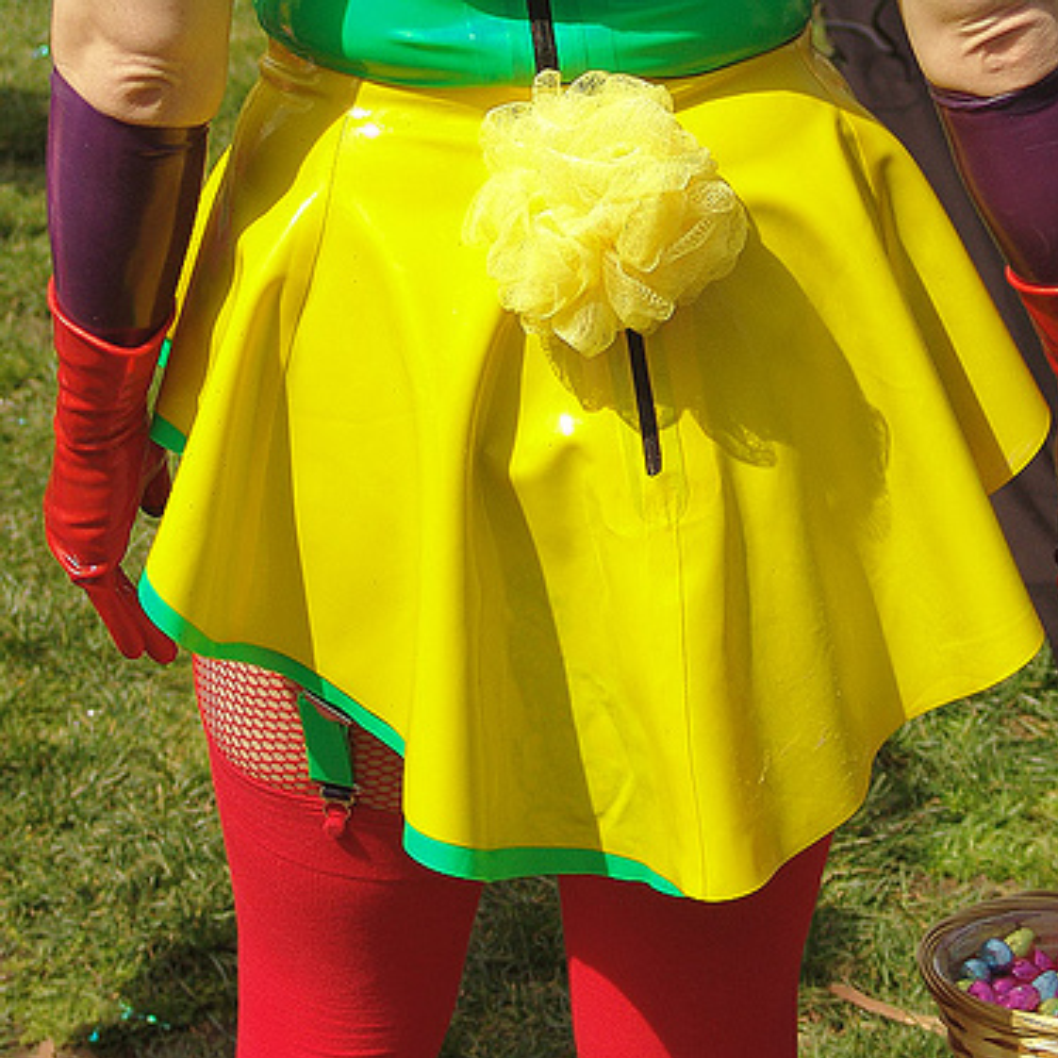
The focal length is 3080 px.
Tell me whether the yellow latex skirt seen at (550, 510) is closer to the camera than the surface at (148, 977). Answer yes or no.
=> Yes
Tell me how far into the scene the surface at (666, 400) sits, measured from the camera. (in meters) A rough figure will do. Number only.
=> 1.73
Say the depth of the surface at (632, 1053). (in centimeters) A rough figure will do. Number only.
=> 188
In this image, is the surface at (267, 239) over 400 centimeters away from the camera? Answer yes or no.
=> No
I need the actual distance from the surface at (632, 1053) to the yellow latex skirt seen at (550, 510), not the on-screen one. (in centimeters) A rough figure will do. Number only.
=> 36
